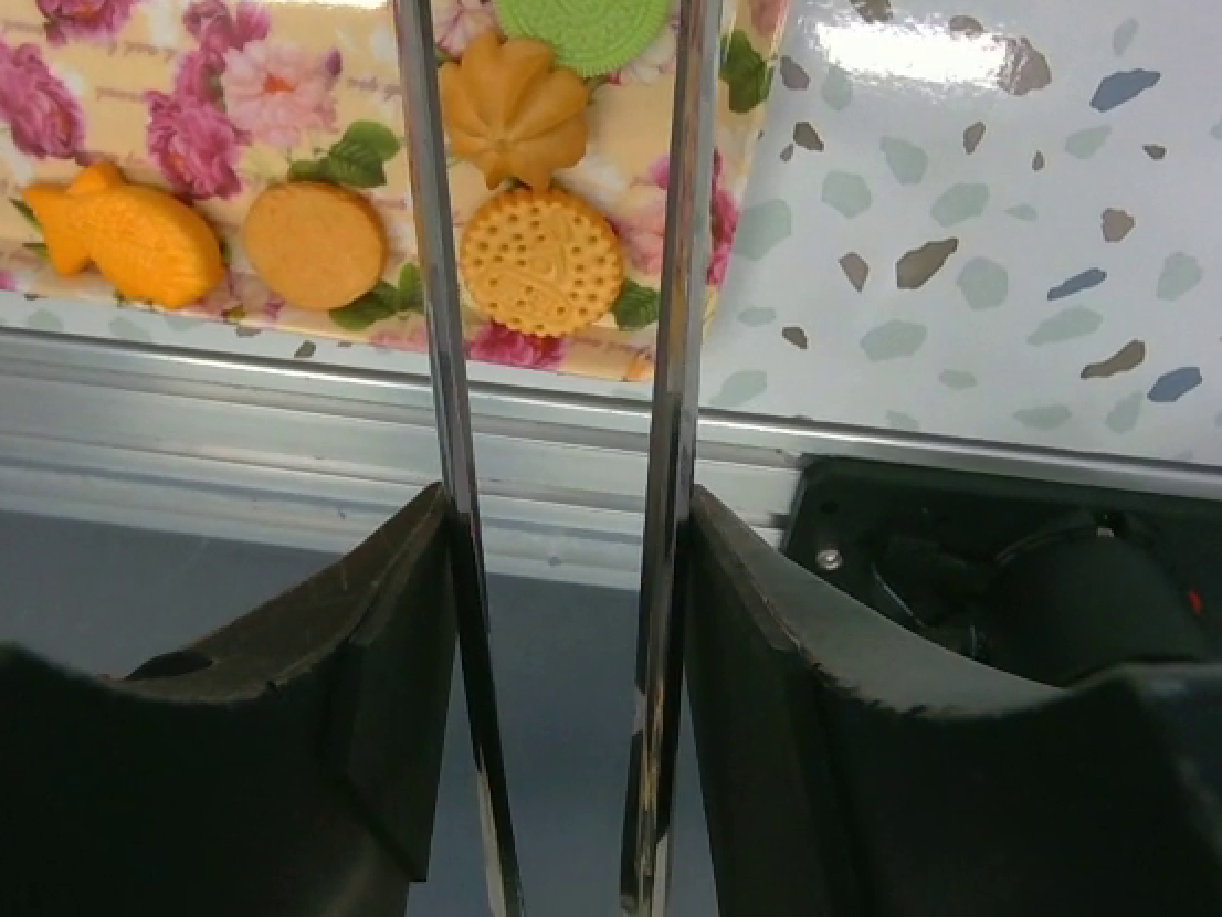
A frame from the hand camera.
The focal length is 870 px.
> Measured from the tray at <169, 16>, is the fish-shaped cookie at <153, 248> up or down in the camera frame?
down
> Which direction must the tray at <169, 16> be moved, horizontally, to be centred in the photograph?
right
